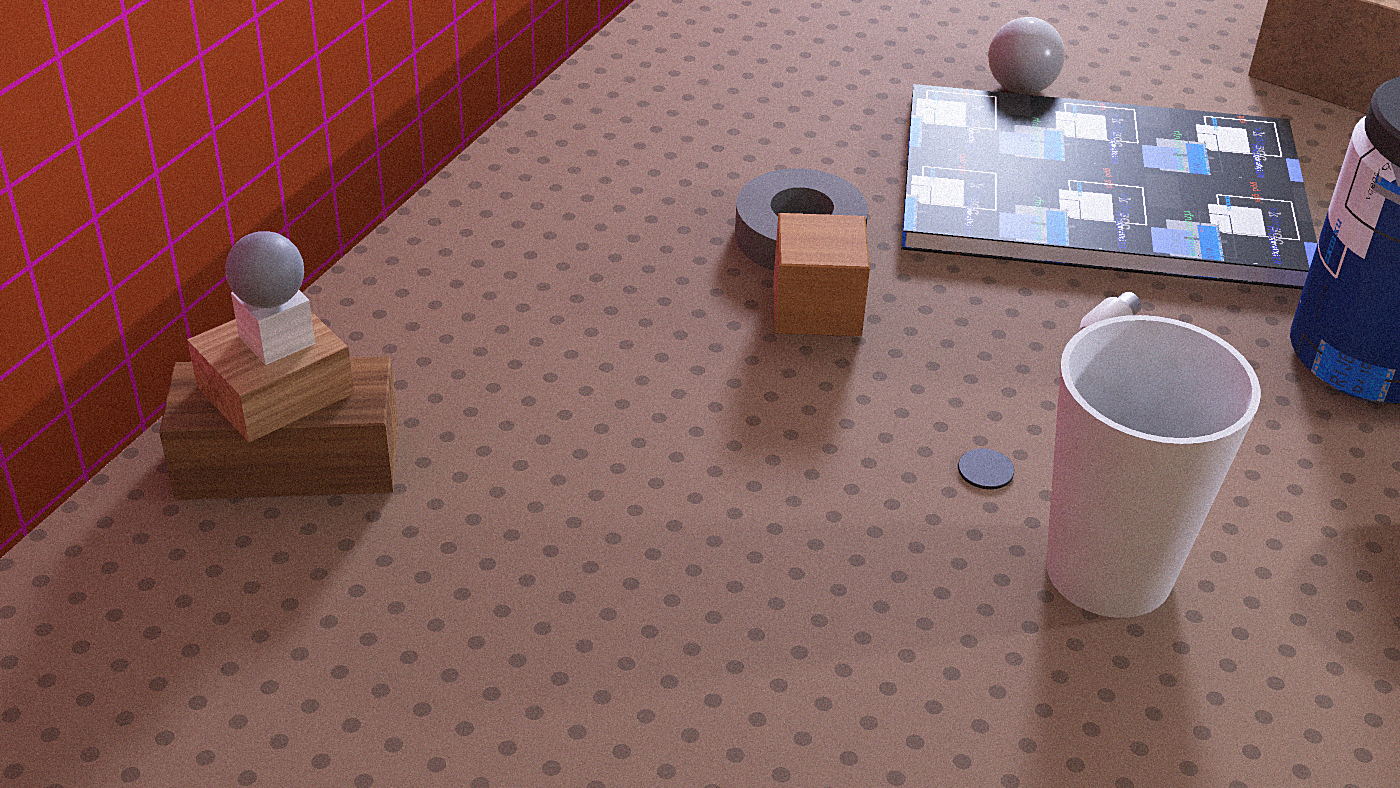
| the spot at pixel (709, 546) or the spot at pixel (1166, 171) in front | The spot at pixel (709, 546). |
| depth to the ball at pixel (264, 269) | 27.5 inches. |
| the cube at pixel (275, 327) depth (from camera) | 28.3 inches. |
| nearer the camera, the book at pixel (1106, 187) or the cup at pixel (1132, 477) | The cup. |
| the spot at pixel (1155, 500) camera depth | 26.5 inches. |
